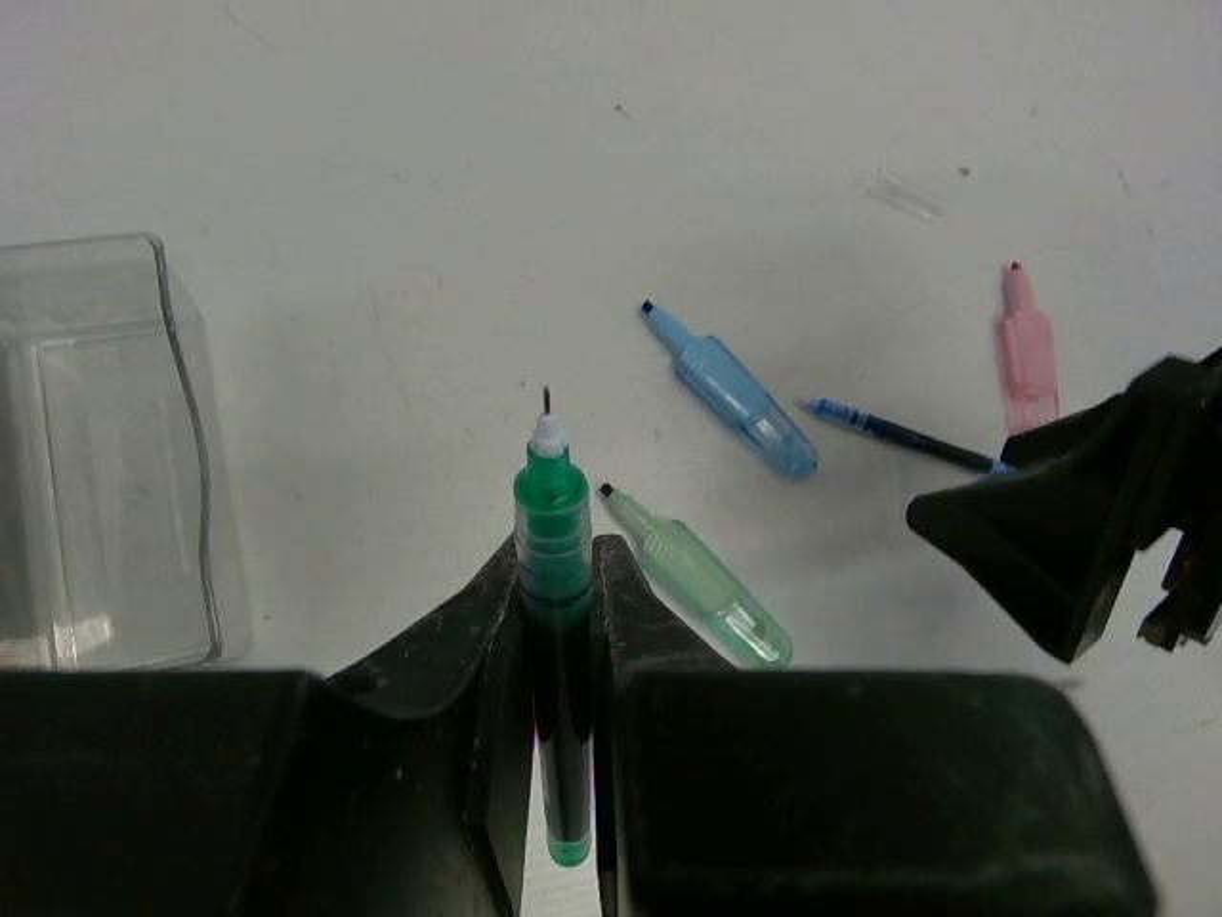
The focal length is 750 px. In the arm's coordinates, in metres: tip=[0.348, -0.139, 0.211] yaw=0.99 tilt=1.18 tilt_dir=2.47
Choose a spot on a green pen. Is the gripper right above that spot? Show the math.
Green pen: at (552, 501)
Going straight down, the gripper lands at: (491, 621)
Offset right in the image ~ -0.013 m (as if seen from straight overhead; perspective puts the point's pixel right of the landing spot)
Offset up in the image ~ -0.005 m (as if seen from straight overhead; perspective puts the point's pixel above the landing spot)
Image right, in the arm's axes = (cos(yaw), sin(yaw)) = (cos(0.99), sin(0.99)) = (0.549, 0.836)
Image up, in the arm's axes = (-sin(yaw), cos(yaw)) = (-0.836, 0.549)
Move = offset right * image right + offset up * image up = -0.013 * (0.549, 0.836) + (-0.005) * (-0.836, 0.549) = (-0.003, -0.014) m
Target = tip + move = (0.348, -0.139) + (-0.003, -0.014) = (0.345, -0.153) m
Length of the move = sqrt((-0.003)**2 + (-0.014)**2) = 0.014 m
Lined up (within 0.02 m)? 0.014 < 0.02, so yes
